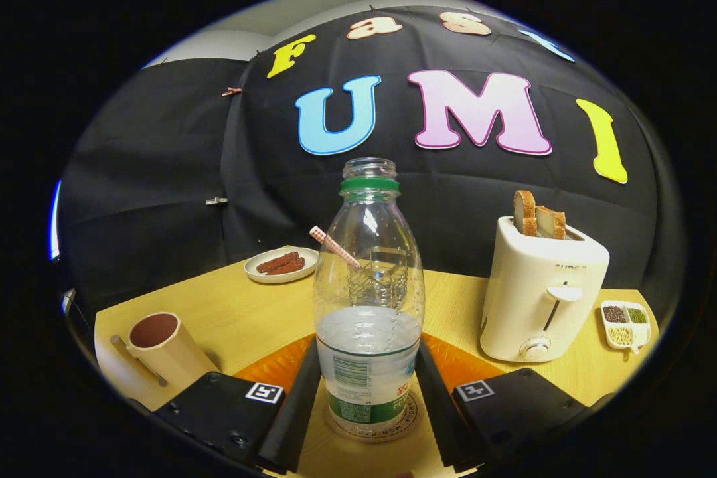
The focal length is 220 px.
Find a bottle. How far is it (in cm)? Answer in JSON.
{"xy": [368, 284], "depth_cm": 9.6}
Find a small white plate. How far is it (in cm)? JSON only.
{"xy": [306, 253], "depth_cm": 61.5}
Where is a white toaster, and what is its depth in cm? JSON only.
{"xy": [548, 271], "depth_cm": 13.9}
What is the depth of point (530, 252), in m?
0.152
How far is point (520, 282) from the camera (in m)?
0.160
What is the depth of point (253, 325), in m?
0.302
